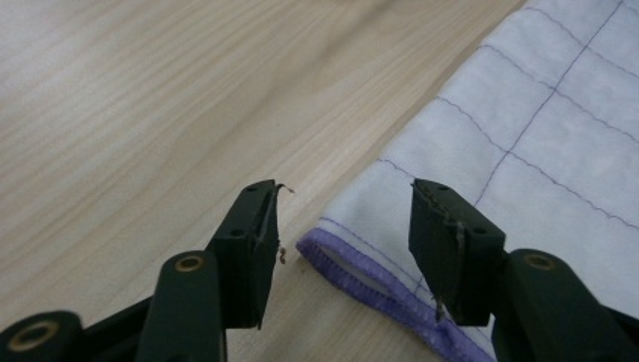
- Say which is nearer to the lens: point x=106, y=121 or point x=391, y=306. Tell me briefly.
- Of point x=106, y=121 and point x=391, y=306, the camera is closer to point x=391, y=306.
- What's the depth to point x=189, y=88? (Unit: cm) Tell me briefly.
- In camera coordinates, point x=189, y=88 has a depth of 16.2 centimetres.
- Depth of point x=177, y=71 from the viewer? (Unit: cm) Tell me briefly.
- Point x=177, y=71 lies at roughly 16.6 centimetres from the camera.
